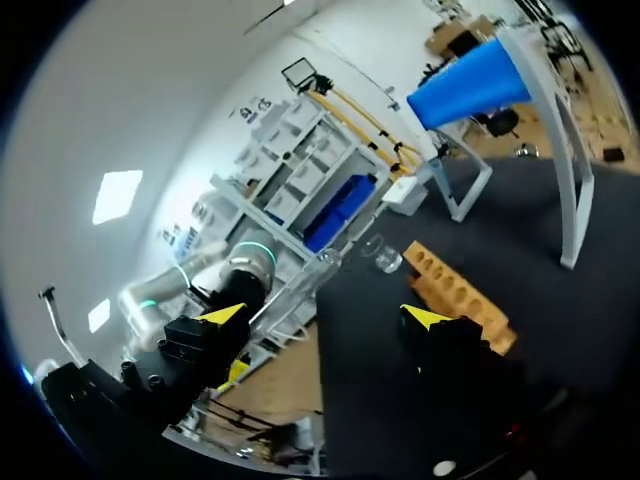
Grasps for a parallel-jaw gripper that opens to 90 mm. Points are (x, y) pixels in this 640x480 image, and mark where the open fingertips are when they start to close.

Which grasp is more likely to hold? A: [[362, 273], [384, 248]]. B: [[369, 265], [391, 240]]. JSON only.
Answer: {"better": "B", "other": "finger_hits_object"}

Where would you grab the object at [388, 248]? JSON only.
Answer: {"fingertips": [[369, 265], [391, 239]]}

